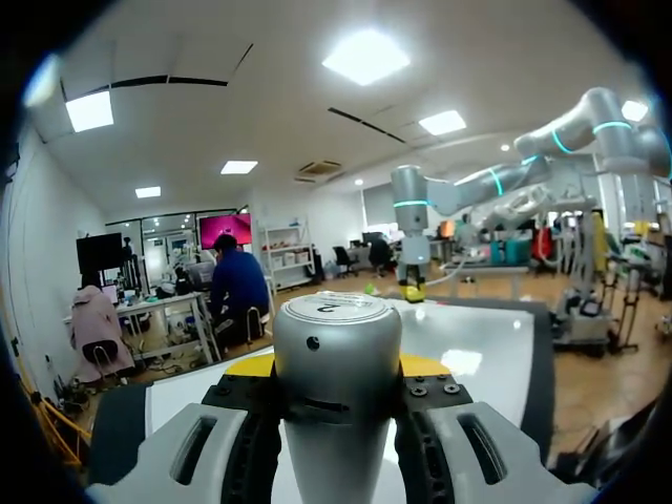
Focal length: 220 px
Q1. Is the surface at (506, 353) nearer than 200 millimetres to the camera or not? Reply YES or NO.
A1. NO

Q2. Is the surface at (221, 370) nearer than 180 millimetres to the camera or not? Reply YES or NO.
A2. NO

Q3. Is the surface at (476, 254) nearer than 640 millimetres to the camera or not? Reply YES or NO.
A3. NO

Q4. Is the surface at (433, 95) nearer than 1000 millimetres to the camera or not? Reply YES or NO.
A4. NO

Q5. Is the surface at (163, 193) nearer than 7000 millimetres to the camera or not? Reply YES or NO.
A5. YES

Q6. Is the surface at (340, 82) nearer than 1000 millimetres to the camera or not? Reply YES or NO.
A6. NO

